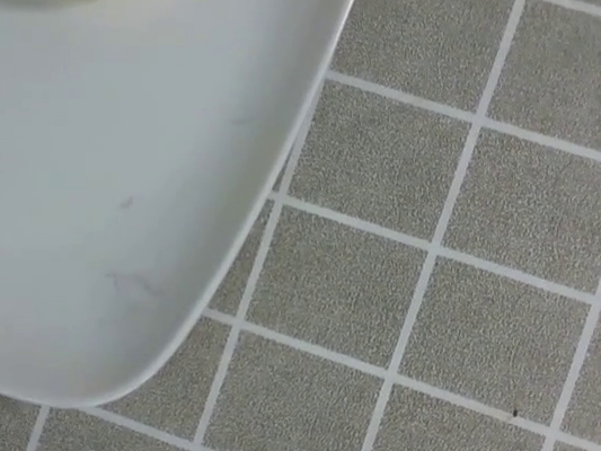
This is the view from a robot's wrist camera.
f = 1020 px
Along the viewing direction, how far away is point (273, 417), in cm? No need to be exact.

31

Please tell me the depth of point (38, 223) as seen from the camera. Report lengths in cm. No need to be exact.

31

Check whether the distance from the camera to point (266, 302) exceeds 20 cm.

yes

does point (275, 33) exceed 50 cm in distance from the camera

no

